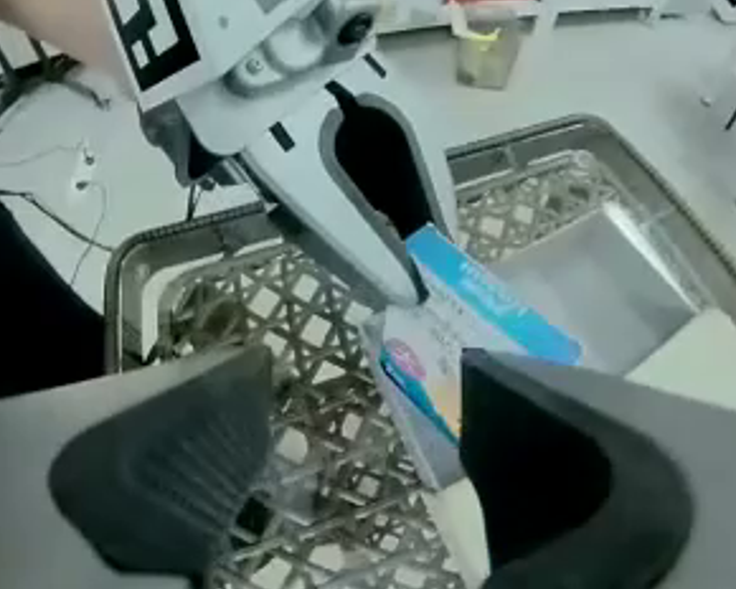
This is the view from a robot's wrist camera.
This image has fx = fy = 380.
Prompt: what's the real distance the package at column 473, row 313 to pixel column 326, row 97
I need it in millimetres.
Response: 112 mm

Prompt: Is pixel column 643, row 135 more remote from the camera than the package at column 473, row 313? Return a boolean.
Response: true

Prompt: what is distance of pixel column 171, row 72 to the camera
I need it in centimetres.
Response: 9.8 cm

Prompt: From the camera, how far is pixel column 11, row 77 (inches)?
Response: 52.3 in

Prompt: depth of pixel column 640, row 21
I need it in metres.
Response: 1.697 m

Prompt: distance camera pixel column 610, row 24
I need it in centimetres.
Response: 167.1 cm

